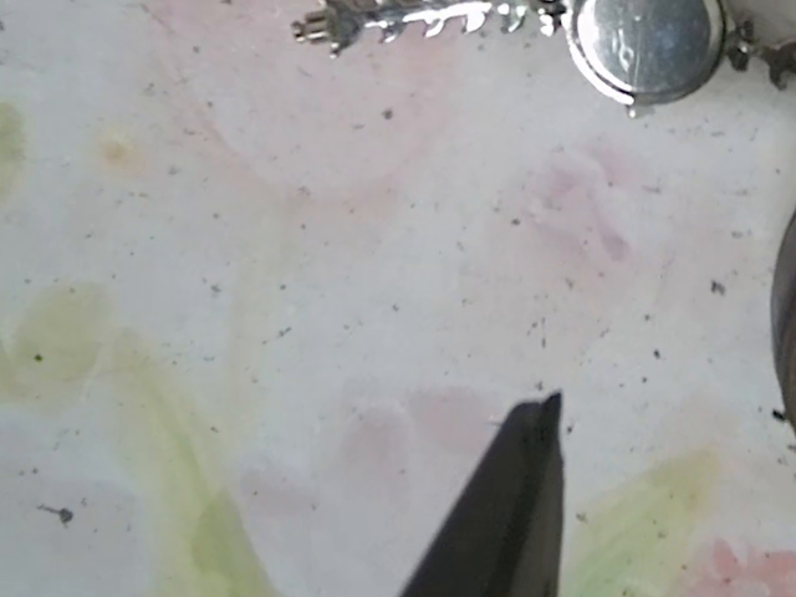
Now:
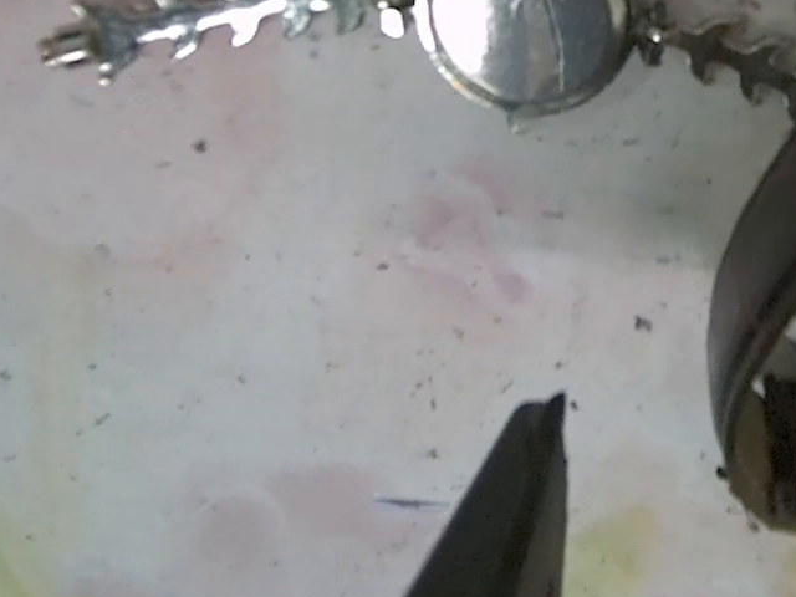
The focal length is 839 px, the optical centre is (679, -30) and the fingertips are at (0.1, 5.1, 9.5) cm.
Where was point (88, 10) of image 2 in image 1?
[329, 2]
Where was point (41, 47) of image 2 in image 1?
[294, 28]
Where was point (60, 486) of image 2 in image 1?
[243, 387]
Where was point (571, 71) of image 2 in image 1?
[677, 72]
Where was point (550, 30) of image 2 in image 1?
[663, 39]
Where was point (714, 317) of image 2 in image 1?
[776, 284]
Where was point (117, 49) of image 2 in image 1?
[345, 32]
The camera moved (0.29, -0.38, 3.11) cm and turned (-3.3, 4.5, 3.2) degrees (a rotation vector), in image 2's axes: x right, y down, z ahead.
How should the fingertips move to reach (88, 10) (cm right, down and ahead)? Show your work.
Match in image 1: (329, 2)
Lens distortion: small
With the camera's turn undone = (329, 2) rotated by (3.3, -4.5, -3.2) degrees = (250, -24)
Disparity in x = 250 - 88 = 162 px
Pixels from centre = 250 - 679 = -429 px
Depth = (focal length * move right - pixels from centre * move ahead) / disparity = (839 * 0.29 - (-429) * 3.11) / 162 = (243.31 - (-1334.19)) / 162 = 1577.5 / 162 = 9.7 cm
Right of the camera = (x - centre x) * depth / focal length = (88 - 679) * 9.7 / 839 = -6.8 cm
Down from the camera = (y - centre y) * depth / focal length = (10 - (-30)) * 9.7 / 839 = 0.5 cm
From the fingertips = (right, down, depth) - fingertips = (-6.8, 0.5, 9.7) - (0.1, 5.1, 9.5) = (-6.9, -4.6, 0.2) cm
Between the fingers? no
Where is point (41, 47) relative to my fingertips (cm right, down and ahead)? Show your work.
Match in image 1: (294, 28)
Lens distortion: small
With the camera's turn undone = (294, 28) rotated by (3.3, -4.5, -3.2) degrees = (215, 5)
Disparity in x = 215 - 41 = 174 px
Pixels from centre = 215 - 679 = -464 px
Depth = (focal length * move right - pixels from centre * move ahead) / disparity = (839 * 0.29 - (-464) * 3.11) / 174 = (243.31 - (-1443.04)) / 174 = 1686.35 / 174 = 9.7 cm
Right of the camera = (x - centre x) * depth / focal length = (41 - 679) * 9.7 / 839 = -7.4 cm
Down from the camera = (y - centre y) * depth / focal length = (47 - (-30)) * 9.7 / 839 = 0.9 cm
From the fingertips = (right, down, depth) - fingertips = (-7.4, 0.9, 9.7) - (0.1, 5.1, 9.5) = (-7.5, -4.2, 0.2) cm
Between the fingers? no
